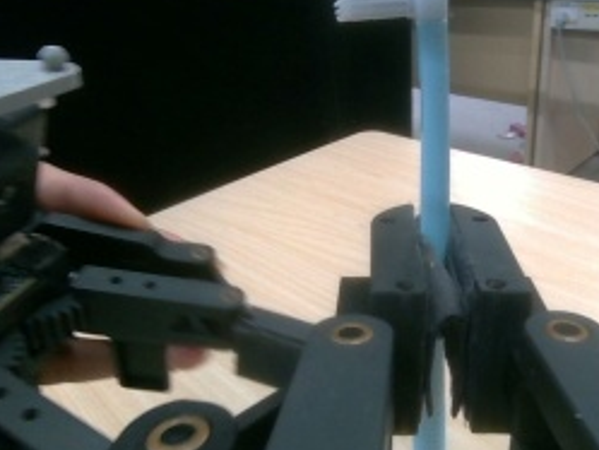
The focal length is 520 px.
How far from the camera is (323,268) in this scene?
0.406m

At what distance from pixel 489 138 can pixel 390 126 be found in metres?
0.906

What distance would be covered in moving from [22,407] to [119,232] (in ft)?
0.216

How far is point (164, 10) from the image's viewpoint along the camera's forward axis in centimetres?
123.4

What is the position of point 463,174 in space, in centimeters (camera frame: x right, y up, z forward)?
(16.8, 5.2, 51.8)

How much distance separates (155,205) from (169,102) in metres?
0.256

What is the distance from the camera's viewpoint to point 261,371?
0.170m

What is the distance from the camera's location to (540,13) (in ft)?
4.707

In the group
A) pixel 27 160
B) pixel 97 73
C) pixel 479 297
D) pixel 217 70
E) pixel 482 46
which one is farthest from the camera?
pixel 482 46

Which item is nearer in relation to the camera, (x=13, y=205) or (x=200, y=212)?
(x=13, y=205)

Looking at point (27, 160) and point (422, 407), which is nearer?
point (422, 407)

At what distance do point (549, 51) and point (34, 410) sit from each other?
166.6 cm

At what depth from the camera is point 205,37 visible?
1.318 m

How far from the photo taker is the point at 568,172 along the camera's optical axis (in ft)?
5.799

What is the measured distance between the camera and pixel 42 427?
121 millimetres

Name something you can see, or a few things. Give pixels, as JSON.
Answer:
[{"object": "stem", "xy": [429, 107]}]

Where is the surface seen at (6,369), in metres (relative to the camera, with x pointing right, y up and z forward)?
(-0.069, -0.035, 0.139)

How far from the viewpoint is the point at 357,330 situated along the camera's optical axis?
0.241 ft
